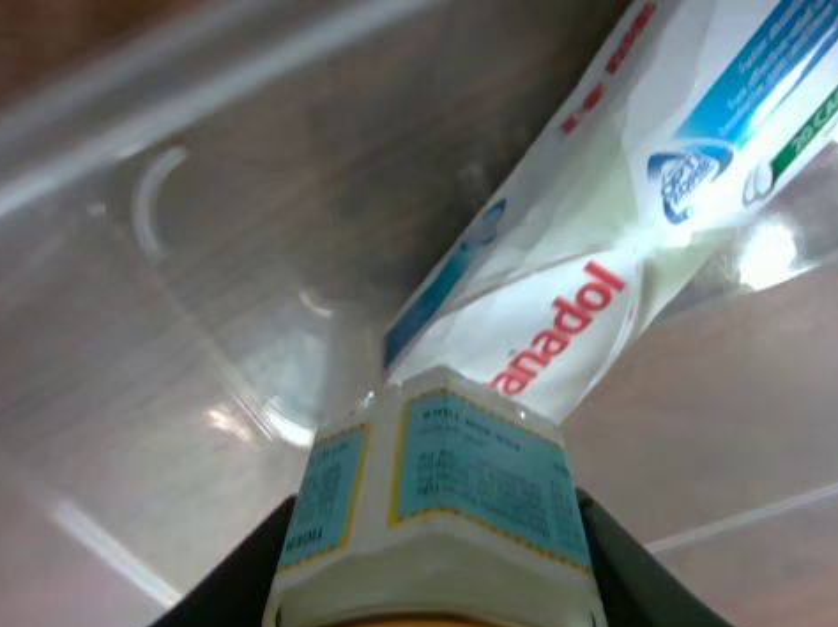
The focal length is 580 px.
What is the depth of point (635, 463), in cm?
21.4
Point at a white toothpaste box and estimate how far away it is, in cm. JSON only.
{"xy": [720, 85], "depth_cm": 10.6}
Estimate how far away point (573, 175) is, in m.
0.12
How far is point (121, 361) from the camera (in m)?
0.17
